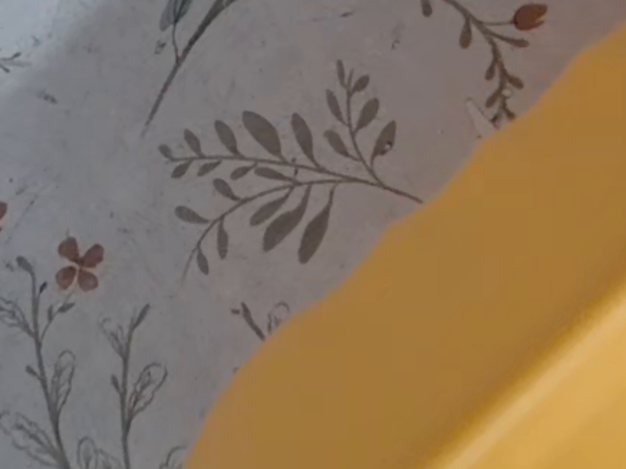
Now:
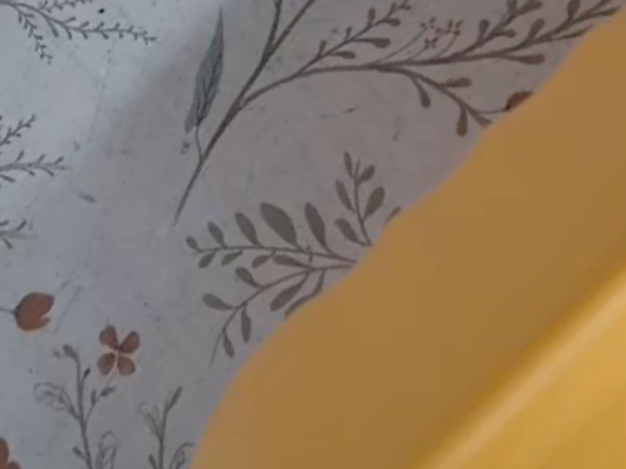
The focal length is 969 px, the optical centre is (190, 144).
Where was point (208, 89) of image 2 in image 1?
out of view
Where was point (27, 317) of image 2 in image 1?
out of view
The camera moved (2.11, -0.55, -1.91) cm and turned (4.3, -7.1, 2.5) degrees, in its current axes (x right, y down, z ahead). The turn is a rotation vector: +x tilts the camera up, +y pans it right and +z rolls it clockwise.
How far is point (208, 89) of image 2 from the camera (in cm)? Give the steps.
Match in image 1: out of view, so can't triangulate
Depth by eye ≈ 23.8 cm
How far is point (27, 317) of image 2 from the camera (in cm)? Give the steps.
Match in image 1: out of view, so can't triangulate
Depth by eye ≈ 25.0 cm
